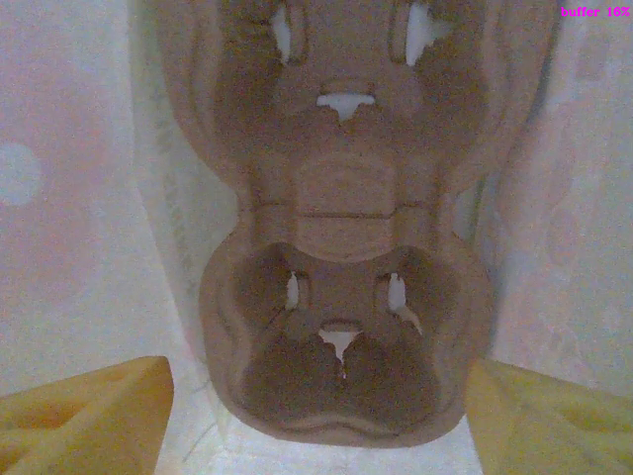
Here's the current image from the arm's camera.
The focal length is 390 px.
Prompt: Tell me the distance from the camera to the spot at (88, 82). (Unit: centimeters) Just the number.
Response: 15.7

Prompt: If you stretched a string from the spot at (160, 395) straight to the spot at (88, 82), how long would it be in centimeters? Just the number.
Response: 13.4

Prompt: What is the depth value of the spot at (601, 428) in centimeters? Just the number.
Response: 7.0

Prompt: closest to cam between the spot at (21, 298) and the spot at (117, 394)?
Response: spot at (117, 394)

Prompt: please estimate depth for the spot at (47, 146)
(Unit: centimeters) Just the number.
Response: 17.1

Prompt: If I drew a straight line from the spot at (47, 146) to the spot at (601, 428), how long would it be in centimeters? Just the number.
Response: 21.2

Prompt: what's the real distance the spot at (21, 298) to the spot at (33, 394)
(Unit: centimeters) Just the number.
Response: 17.4

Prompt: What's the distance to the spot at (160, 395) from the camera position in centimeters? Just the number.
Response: 8.8

